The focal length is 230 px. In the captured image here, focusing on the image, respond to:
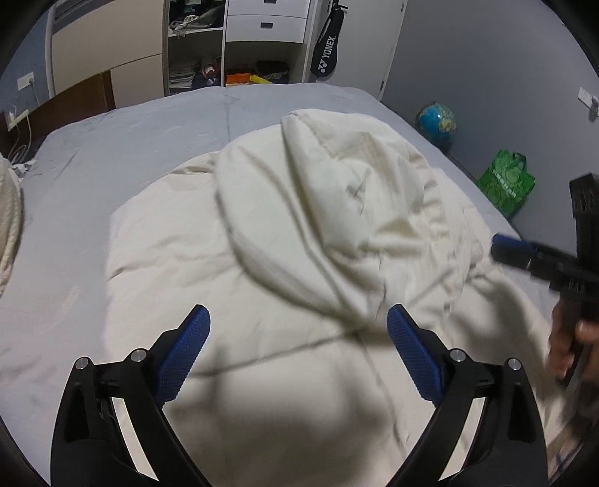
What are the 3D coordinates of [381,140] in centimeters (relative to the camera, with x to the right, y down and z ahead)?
(7.0, -8.9, 17.4)

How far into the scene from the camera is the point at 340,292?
0.16 meters

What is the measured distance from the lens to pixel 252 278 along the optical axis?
7.40 inches

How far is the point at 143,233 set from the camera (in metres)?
0.20

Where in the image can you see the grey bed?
(112, 150)

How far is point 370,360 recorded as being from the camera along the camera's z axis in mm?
195

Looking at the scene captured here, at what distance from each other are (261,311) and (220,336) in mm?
40

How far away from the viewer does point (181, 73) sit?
1.17m

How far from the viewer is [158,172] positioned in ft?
1.22

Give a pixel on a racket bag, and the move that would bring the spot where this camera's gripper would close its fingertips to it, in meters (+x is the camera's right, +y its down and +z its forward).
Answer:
(325, 49), offset (0.219, -1.645, 1.249)

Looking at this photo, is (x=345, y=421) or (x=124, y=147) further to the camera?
(x=124, y=147)

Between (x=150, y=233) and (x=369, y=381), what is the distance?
25.6 cm

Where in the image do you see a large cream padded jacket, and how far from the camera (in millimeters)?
(262,262), 162 millimeters

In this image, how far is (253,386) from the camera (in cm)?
16.8

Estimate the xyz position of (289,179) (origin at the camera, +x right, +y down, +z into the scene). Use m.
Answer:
(-0.008, -0.055, 0.189)

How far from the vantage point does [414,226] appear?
170mm

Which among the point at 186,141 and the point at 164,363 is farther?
the point at 186,141

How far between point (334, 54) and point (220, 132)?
170.3 centimetres

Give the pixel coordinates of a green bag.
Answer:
[507, 183]

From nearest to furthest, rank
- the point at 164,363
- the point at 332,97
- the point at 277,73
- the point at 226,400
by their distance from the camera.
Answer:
the point at 164,363 < the point at 226,400 < the point at 332,97 < the point at 277,73

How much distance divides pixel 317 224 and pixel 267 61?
6.490 ft
